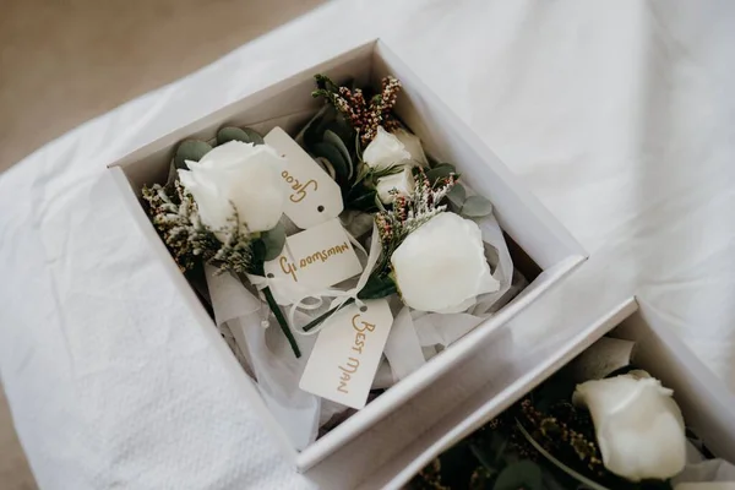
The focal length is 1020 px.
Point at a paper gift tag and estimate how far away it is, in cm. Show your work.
Position in the image: (348, 353)
Edges: (324, 397), (379, 299)
Size in the image = √((379 − 324)² + (397 − 299)²) = 112 px
True size ≈ 6.1 cm
Distance = focal length × true size / size in the image = 1020 × 6.1 / 112 = 55.6 cm
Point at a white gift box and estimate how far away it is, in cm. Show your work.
Position in the image: (437, 140)
Edges: (129, 154), (566, 272)
Size in the image = √((566 − 129)² + (272 − 154)²) = 453 px
True size ≈ 24.9 cm
Distance = focal length × true size / size in the image = 1020 × 24.9 / 453 = 56.1 cm
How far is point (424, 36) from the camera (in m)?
0.715
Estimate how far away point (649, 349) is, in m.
0.538
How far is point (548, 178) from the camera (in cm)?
66.8
